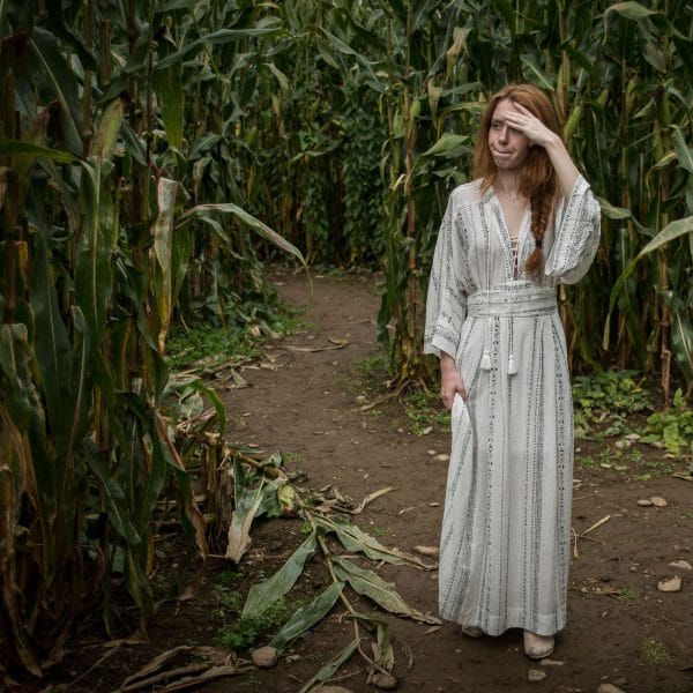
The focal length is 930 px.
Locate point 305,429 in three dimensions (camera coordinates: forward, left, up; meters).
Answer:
(5.39, 0.24, -0.48)

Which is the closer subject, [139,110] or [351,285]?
[139,110]

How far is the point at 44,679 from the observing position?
2762mm

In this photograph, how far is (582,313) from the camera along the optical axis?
545 centimetres

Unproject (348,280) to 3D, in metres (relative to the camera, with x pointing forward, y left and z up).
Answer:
(9.70, -0.02, 0.69)

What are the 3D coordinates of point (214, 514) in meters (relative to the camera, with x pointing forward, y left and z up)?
(3.72, 0.53, -0.67)

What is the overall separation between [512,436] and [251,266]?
4.45 meters

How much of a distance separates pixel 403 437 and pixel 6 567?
3.03 meters

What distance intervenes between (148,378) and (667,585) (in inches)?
84.2

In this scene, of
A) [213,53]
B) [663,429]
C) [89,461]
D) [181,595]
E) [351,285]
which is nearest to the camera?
[89,461]

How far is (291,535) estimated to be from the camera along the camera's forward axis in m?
3.93

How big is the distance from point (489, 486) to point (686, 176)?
2.48 metres

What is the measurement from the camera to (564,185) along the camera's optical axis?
2.89 m

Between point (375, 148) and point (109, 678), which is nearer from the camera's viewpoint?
point (109, 678)

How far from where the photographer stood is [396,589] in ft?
11.7

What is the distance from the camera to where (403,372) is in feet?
18.7

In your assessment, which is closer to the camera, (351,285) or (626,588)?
(626,588)

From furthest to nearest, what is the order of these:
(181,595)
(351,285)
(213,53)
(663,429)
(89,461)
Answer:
1. (351,285)
2. (213,53)
3. (663,429)
4. (181,595)
5. (89,461)

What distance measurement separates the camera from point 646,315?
18.0ft

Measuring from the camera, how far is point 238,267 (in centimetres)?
767

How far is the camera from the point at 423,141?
5.39m

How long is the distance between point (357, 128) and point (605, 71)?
481cm

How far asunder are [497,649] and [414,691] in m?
0.38
